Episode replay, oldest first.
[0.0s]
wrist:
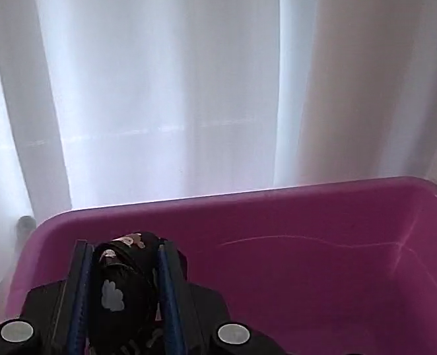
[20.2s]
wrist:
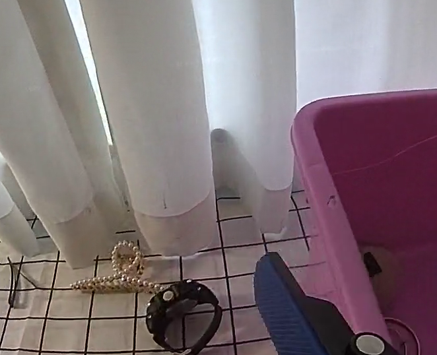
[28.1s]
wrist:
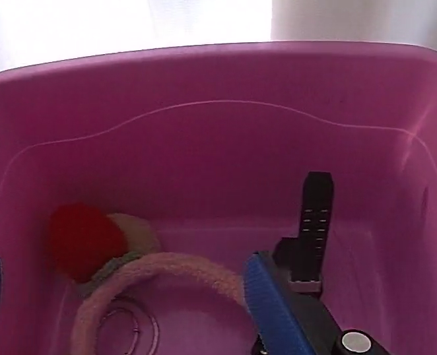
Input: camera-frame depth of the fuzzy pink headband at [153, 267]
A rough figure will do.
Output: 30 centimeters
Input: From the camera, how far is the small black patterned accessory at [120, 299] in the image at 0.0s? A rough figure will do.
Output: 11 centimeters
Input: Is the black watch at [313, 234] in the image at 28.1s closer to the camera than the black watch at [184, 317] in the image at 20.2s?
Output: Yes
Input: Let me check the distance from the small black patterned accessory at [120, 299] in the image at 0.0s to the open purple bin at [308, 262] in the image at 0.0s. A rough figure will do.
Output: 30 centimeters
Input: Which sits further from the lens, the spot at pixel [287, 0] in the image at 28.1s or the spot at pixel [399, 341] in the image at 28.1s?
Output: The spot at pixel [399, 341] in the image at 28.1s
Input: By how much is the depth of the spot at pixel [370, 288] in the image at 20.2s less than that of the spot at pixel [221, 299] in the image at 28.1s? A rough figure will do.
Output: 16 centimeters
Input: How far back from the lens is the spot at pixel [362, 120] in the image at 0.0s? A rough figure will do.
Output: 32 centimeters
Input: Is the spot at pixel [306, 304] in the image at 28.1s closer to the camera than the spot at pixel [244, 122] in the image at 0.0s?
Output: Yes
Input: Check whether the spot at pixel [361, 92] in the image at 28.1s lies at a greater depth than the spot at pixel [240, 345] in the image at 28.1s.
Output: No
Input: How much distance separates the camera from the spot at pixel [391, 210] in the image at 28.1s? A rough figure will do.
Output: 34 centimeters
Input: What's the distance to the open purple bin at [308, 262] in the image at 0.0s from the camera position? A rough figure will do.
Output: 38 centimeters
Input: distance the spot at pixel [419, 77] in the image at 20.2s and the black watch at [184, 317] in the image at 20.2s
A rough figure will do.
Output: 32 centimeters
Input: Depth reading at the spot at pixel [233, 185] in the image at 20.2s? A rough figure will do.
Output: 51 centimeters
